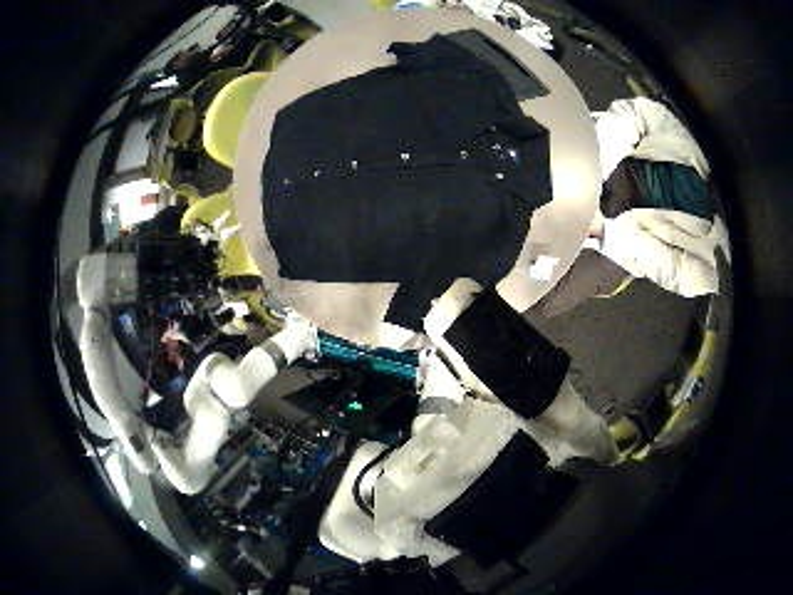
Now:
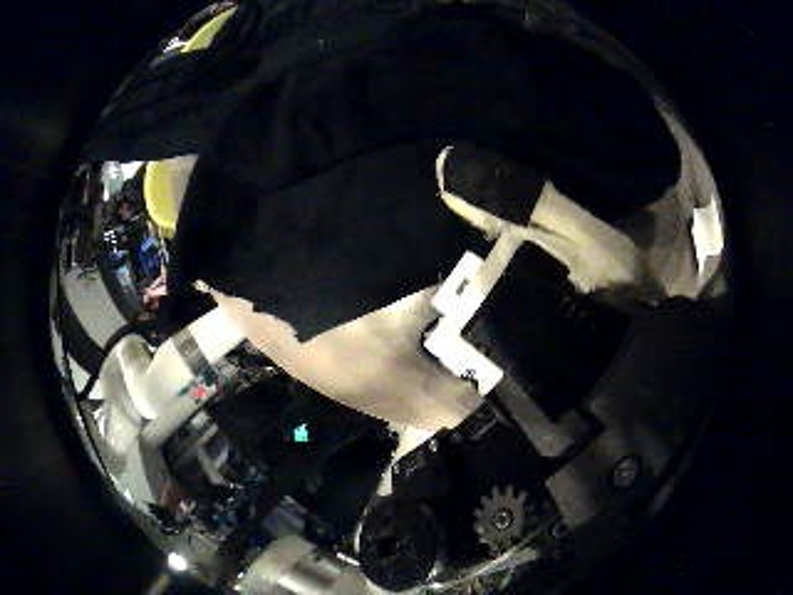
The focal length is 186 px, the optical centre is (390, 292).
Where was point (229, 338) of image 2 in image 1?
[301, 344]
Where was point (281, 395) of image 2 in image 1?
[337, 385]
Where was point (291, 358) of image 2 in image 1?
[368, 330]
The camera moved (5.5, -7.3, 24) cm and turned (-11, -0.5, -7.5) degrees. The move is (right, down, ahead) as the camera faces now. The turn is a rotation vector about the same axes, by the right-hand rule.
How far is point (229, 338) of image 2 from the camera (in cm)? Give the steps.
Same point in image 1: (301, 344)
Lens distortion: too large to triangulate
Depth ≈ 30.0 cm
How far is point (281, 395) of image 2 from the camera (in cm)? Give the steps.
Same point in image 1: (337, 385)
Lens distortion: too large to triangulate
Depth ≈ 36.1 cm
